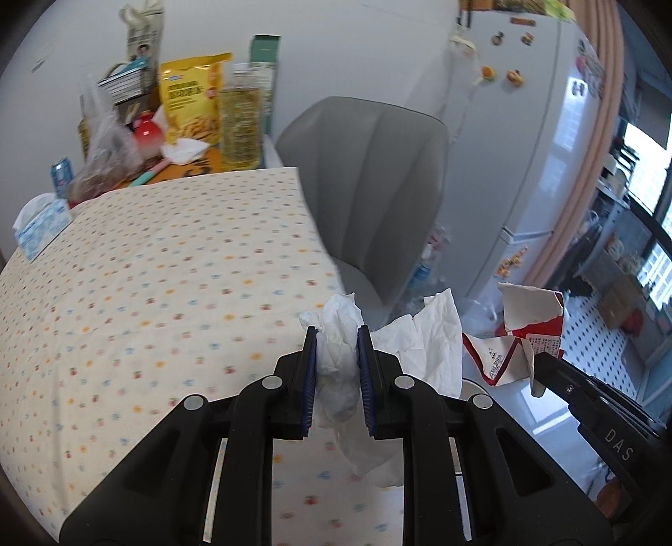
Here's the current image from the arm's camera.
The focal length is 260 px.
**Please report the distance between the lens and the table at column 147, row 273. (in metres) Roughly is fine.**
0.24

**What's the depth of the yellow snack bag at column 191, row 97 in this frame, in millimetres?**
493

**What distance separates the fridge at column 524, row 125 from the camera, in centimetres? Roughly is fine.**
58

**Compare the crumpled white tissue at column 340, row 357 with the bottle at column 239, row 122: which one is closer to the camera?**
crumpled white tissue

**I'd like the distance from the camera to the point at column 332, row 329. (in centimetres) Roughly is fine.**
12

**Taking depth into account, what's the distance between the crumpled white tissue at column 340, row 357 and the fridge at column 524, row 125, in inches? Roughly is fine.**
36

